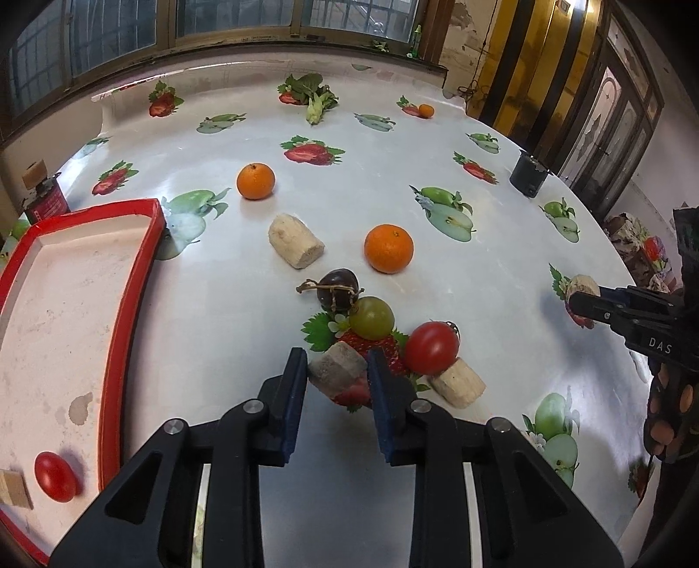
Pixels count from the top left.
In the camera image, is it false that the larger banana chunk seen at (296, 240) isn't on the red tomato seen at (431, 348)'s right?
No.
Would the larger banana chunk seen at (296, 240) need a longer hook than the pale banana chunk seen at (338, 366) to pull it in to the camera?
Yes.
